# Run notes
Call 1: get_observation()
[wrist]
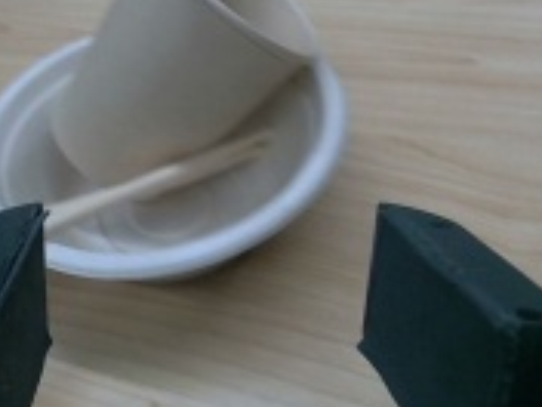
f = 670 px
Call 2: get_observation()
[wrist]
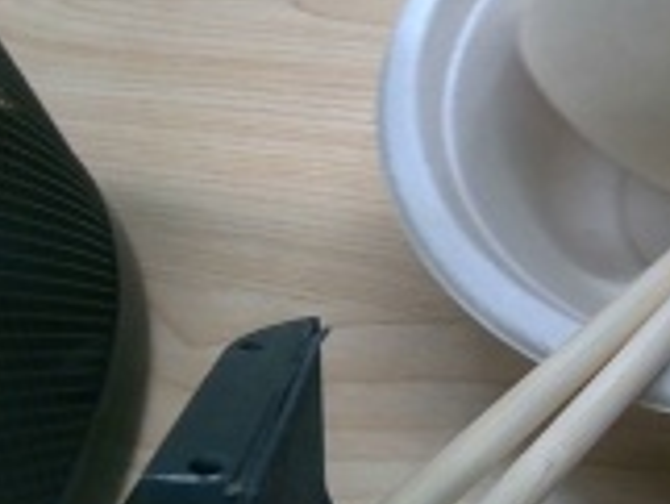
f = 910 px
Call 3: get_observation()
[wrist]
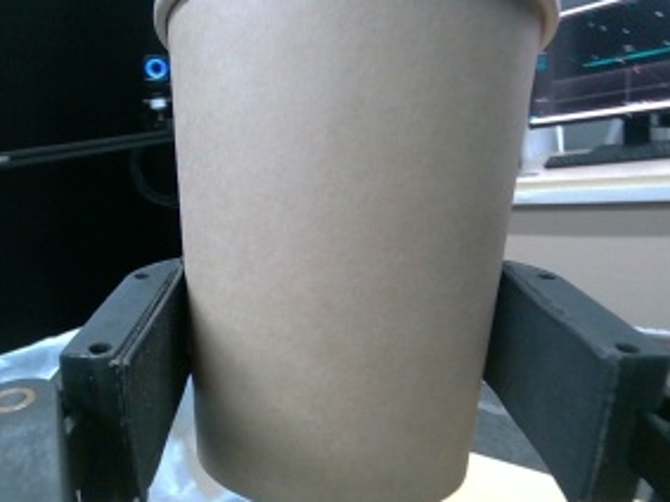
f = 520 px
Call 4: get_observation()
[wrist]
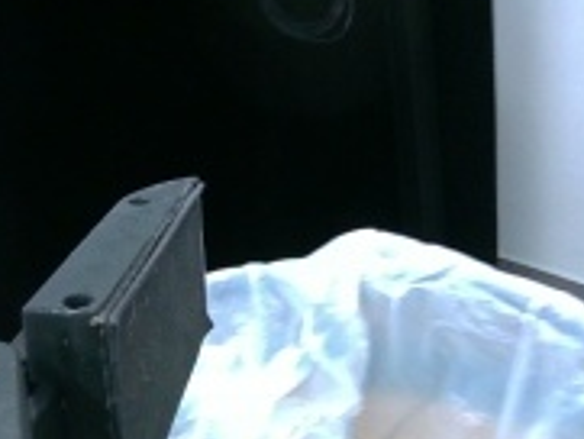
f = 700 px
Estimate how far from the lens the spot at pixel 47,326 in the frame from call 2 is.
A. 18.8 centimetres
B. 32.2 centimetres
A.
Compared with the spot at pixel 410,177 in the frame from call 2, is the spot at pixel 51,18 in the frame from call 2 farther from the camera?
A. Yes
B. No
A.
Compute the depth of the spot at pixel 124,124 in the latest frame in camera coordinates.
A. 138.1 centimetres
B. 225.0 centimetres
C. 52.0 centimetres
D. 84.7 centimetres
A.
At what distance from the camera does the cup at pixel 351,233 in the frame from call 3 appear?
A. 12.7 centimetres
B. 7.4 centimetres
B.
